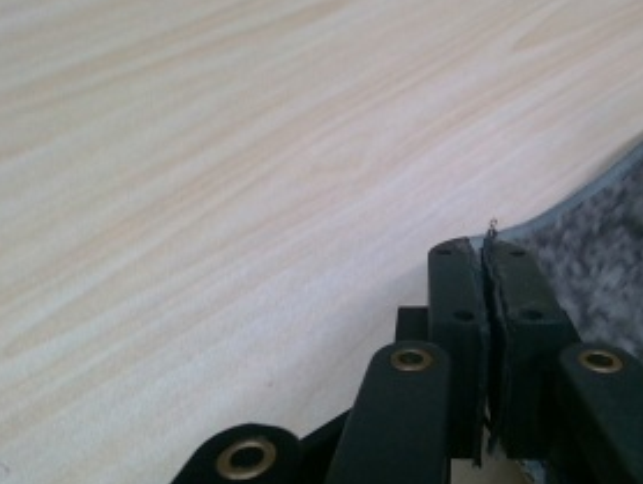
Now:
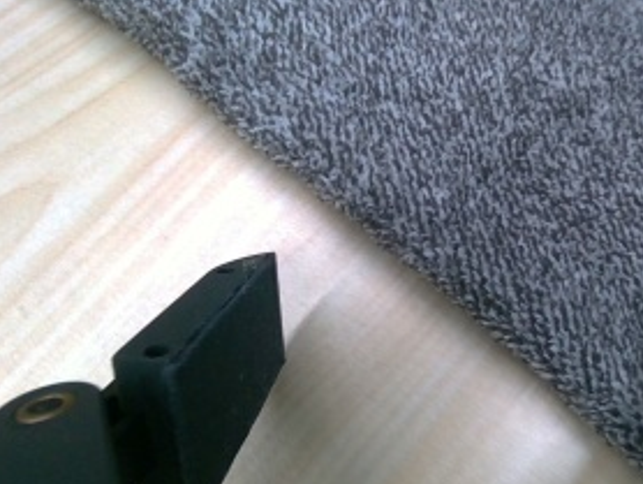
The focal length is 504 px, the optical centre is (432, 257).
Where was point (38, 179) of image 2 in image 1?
out of view
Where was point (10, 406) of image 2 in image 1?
on the gripper
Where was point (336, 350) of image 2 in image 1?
out of view
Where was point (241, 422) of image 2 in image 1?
on the gripper
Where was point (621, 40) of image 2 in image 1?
out of view
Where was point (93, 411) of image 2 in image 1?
on the gripper
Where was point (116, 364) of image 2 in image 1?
on the gripper
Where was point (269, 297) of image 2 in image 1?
on the gripper
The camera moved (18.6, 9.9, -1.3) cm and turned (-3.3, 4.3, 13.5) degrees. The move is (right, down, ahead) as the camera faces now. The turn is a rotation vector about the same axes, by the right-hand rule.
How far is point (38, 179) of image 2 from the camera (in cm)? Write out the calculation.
Match in image 1: out of view, so can't triangulate
Estimated depth ~ 12.1 cm
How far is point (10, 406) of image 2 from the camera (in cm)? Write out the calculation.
Match in image 1: it moves with the camera, so can't triangulate
Estimated depth ~ 5.8 cm
